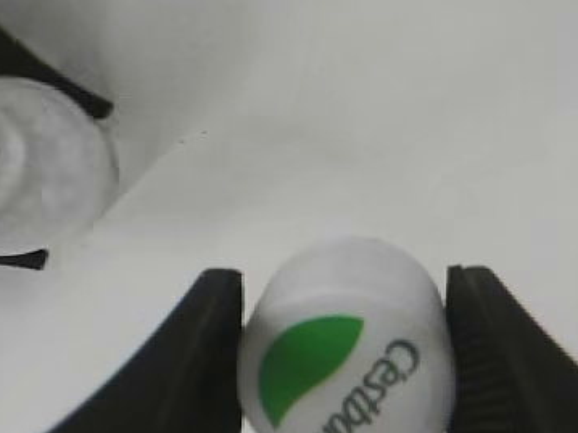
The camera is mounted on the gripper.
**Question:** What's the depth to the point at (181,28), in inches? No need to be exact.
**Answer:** 15 inches

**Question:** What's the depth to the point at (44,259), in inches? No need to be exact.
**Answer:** 13 inches

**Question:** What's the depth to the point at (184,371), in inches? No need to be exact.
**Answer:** 4 inches

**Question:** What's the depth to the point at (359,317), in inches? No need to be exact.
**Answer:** 4 inches

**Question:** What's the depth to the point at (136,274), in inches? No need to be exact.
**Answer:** 15 inches

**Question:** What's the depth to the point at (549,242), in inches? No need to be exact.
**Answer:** 15 inches

